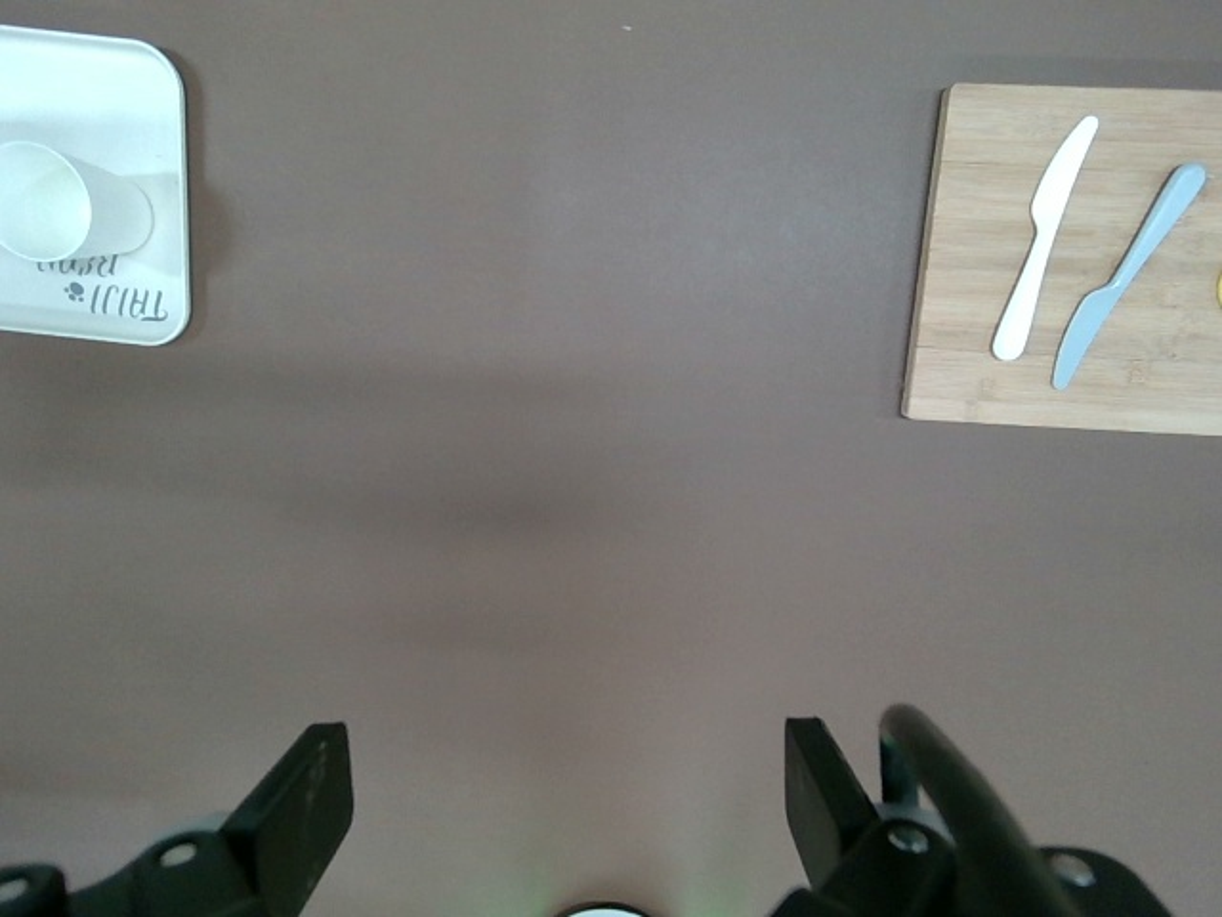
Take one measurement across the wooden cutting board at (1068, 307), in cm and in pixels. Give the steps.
Physical size: about 23.9 cm
Edges: (1062, 427), (1079, 89)
Size in pixels = sqrt((1079 - 1062)^2 + (427 - 89)^2) = 338 px
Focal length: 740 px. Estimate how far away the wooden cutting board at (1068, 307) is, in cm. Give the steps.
Distance from the camera = focal length * physical size / size in pixels = 740 * 23.9 / 338 = 52.3 cm
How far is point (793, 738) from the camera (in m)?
0.141
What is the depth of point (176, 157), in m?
0.553
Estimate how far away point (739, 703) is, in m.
0.637
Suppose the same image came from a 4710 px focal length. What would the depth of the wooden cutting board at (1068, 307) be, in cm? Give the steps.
Distance from the camera = focal length * physical size / size in pixels = 4710 * 23.9 / 338 = 333.0 cm
